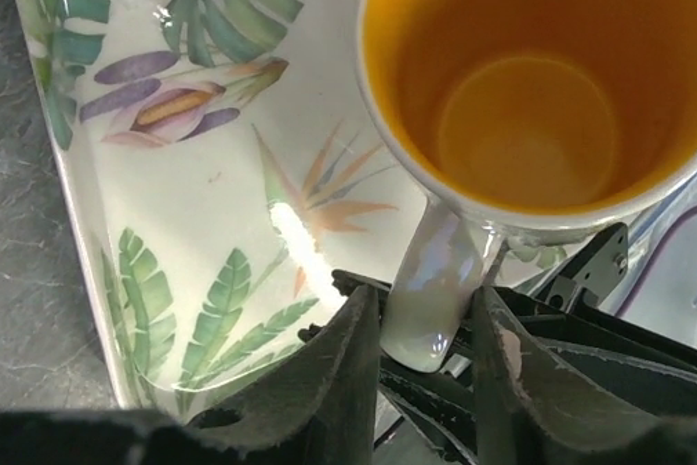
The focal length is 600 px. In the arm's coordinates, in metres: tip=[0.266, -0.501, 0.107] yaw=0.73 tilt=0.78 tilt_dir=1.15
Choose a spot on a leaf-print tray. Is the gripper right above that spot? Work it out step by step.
Leaf-print tray: at (240, 191)
Where the gripper would land: (248, 164)
Gap right in the picture: about -0.004 m
Gap up in the picture: about -0.009 m
Picture right, in the arm's axes = (cos(yaw), sin(yaw)) = (cos(0.73), sin(0.73)) = (0.745, 0.667)
Picture up, in the arm's axes = (-sin(yaw), cos(yaw)) = (-0.667, 0.745)
Move = gap right * picture right + gap up * picture up = -0.004 * (0.745, 0.667) + (-0.009) * (-0.667, 0.745) = (0.003, -0.009) m
Target = tip + move = (0.266, -0.501) + (0.003, -0.009) = (0.269, -0.510) m
Distance to move = sqrt(0.003^2 + (-0.009)^2) = 0.009 m
Lined up (within 0.02 m)? 0.009 < 0.02, so yes
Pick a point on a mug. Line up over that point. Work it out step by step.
Mug: at (558, 18)
Where the gripper would land: (248, 164)
Gap right in the picture: about 0.042 m
Gap up in the picture: about 0.059 m
Picture right, in the arm's axes = (cos(yaw), sin(yaw)) = (cos(0.73), sin(0.73)) = (0.745, 0.667)
Picture up, in the arm's axes = (-sin(yaw), cos(yaw)) = (-0.667, 0.745)
Move = gap right * picture right + gap up * picture up = 0.042 * (0.745, 0.667) + 0.059 * (-0.667, 0.745) = (-0.008, 0.072) m
Target = tip + move = (0.266, -0.501) + (-0.008, 0.072) = (0.258, -0.429) m
Distance to move = sqrt((-0.008)^2 + 0.072^2) = 0.072 m
Lined up before the move (within 0.02 m)? 0.072 >= 0.02, so no
